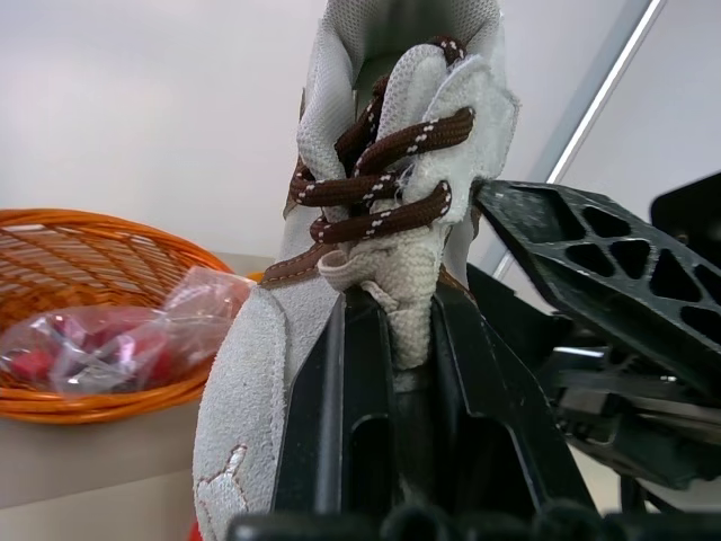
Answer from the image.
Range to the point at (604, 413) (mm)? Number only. 115
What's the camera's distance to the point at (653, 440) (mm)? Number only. 114
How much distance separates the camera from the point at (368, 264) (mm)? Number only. 80
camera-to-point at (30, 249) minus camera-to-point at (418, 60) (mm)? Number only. 344
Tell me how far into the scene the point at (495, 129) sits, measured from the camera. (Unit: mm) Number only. 92
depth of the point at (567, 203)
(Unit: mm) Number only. 93
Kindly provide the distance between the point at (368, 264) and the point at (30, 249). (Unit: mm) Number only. 471
